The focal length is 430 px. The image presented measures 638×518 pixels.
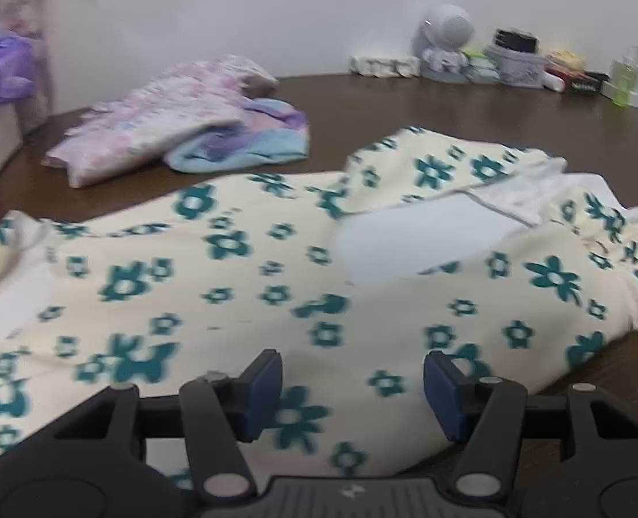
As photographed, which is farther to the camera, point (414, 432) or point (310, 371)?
point (310, 371)

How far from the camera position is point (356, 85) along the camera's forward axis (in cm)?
58.1

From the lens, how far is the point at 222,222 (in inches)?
10.42

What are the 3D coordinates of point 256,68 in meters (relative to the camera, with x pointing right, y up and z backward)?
(-0.085, 0.249, -0.521)

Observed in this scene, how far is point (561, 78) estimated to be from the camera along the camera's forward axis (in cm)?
66.2

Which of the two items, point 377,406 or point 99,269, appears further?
point 99,269

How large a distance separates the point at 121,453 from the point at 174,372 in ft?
0.343

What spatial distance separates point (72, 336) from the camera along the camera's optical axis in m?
0.193

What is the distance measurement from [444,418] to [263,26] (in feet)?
2.082

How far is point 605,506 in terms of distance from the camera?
0.148 feet

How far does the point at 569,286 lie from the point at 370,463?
0.144m

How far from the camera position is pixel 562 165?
344 millimetres

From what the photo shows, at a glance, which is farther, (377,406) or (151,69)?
(151,69)

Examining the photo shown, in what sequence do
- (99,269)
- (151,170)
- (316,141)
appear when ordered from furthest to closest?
(316,141) → (151,170) → (99,269)

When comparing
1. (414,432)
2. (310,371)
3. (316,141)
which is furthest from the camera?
(316,141)

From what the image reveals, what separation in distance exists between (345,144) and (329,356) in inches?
10.52

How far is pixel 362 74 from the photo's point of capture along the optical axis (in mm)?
641

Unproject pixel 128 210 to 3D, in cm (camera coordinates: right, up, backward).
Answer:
(-13.4, 3.3, -27.7)

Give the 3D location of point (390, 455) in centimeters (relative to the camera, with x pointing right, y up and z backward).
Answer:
(2.5, -7.1, -14.3)

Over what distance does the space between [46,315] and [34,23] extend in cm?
46.5

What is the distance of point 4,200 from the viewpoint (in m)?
0.325

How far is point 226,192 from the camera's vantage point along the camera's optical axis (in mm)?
285

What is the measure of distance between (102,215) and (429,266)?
23.9cm
